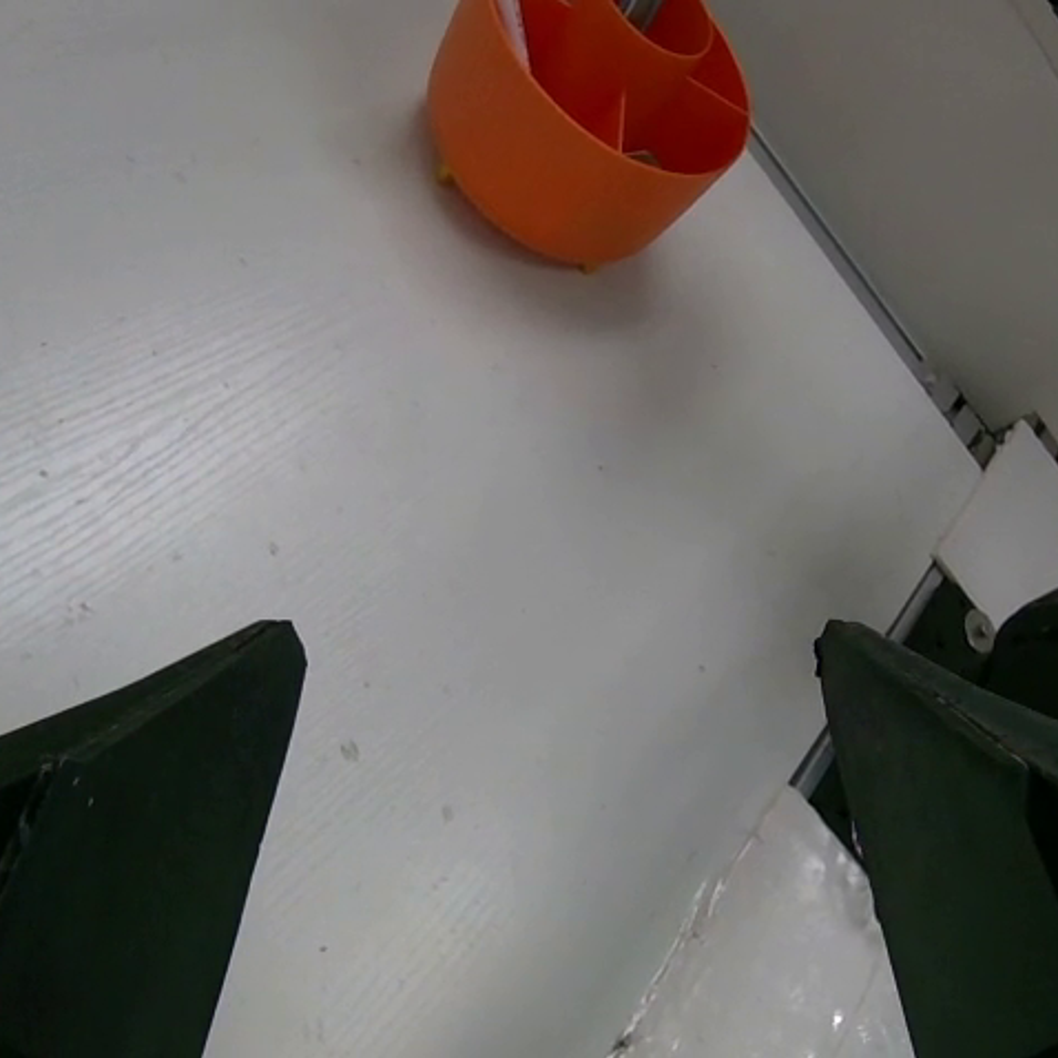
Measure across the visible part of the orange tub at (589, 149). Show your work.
Real size ≈ 15.7 cm
Edge pixels: (432, 133), (747, 133)
Size in the image = 747 - 432 = 315 px
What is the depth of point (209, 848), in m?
0.115
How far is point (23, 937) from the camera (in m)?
0.078
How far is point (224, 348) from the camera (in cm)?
35.3
